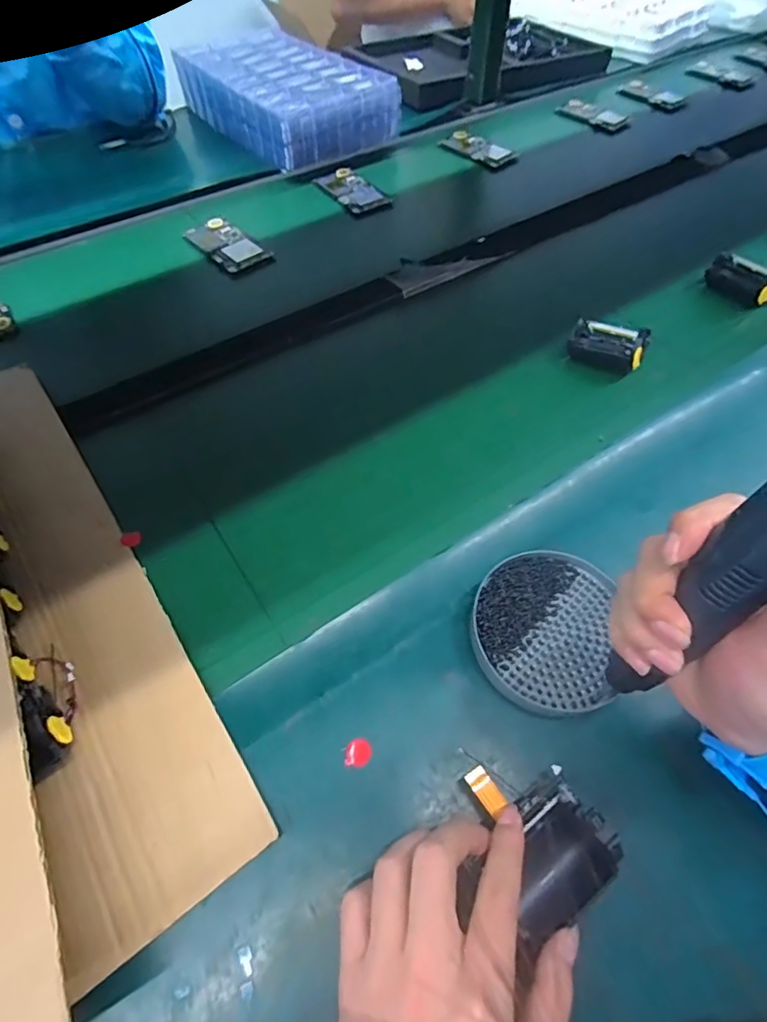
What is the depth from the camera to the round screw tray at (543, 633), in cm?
38.0
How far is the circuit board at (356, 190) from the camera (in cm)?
75.6
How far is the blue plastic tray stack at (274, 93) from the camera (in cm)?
87.0
